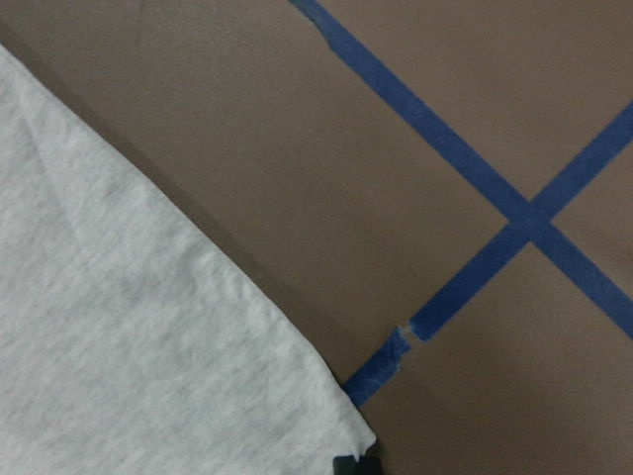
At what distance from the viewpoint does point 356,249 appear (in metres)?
0.174

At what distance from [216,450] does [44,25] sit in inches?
7.49

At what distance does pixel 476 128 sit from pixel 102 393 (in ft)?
0.577

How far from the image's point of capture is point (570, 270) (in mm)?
166

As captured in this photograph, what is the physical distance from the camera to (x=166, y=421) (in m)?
0.173

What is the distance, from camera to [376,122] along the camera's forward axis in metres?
0.178

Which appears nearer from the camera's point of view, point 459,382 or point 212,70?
point 459,382

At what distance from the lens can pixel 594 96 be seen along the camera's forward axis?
0.171 meters

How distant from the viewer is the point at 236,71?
185 millimetres

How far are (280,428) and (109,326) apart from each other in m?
0.077

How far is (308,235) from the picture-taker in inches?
6.95

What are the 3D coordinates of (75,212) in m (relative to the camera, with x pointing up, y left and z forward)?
(0.010, 0.097, 0.183)

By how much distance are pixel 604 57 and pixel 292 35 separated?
120 millimetres

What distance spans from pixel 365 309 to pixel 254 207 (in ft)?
0.191

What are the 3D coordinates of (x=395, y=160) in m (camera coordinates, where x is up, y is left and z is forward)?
(0.029, -0.030, 0.176)

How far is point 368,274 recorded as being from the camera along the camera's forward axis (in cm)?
17.3

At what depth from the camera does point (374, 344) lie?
170 millimetres

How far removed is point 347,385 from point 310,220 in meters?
0.064

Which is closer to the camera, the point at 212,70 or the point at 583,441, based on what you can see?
the point at 583,441

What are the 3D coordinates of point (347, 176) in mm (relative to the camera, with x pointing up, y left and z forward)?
(23, -12, 177)
